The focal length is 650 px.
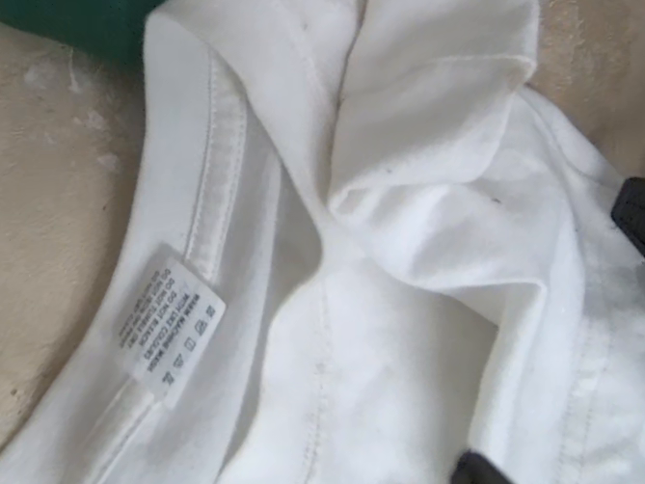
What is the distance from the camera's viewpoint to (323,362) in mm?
217

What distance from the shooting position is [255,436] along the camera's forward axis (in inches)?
8.17

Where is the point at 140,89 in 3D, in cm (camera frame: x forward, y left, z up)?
(19.2, 5.7, 4.4)

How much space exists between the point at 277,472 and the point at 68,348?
73 millimetres

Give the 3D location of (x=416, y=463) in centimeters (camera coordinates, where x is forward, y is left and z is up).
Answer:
(23.3, -2.6, -6.3)

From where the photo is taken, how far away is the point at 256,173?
184 mm

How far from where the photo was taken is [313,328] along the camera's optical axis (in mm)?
212

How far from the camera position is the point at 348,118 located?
0.600ft

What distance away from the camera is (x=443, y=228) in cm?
18.5

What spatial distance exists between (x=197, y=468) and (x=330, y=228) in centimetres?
7.1

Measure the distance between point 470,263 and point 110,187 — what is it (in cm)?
10.3

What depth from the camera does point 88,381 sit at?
178 millimetres

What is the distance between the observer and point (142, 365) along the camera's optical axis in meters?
0.176

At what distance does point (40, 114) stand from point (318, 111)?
82 millimetres

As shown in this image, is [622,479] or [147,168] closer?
[147,168]

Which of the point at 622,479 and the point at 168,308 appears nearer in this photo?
the point at 168,308

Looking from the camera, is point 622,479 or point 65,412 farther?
point 622,479

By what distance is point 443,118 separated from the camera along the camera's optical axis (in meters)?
0.174

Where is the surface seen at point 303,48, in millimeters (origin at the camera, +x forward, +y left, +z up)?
(173, 6, 49)

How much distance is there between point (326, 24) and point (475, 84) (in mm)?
41

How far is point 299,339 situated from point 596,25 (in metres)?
0.169
